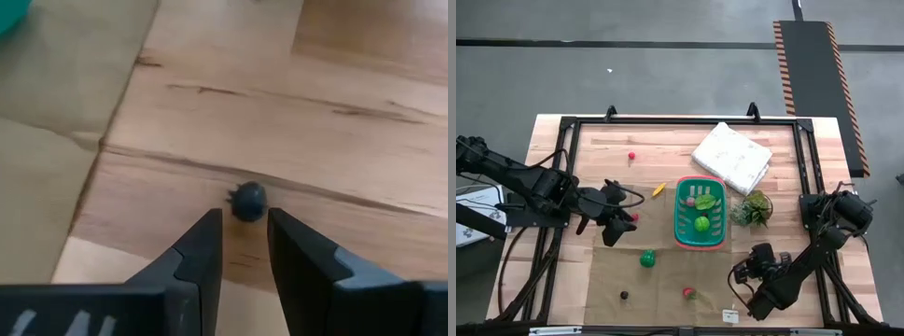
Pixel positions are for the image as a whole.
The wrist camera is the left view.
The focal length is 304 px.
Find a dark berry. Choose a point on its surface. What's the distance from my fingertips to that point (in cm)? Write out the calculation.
Where the fingertips would meet: at (250, 220), depth ~ 10.9 cm
Dark berry: at (249, 198), depth ~ 11.7 cm
Forward = object depth - fingertip depth = 11.7 - 10.9 = 0.8 cm
Right of the fingertips ~ 0.1 cm
Down from the fingertips ~ -0.7 cm
Total distance = sqrt(forward**2 + right**2 + down**2) = sqrt(0.8**2 + 0.1**2 + (-0.7)**2) = 1.1 cm
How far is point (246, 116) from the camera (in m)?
0.13
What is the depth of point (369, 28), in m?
0.14
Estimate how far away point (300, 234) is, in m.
0.08
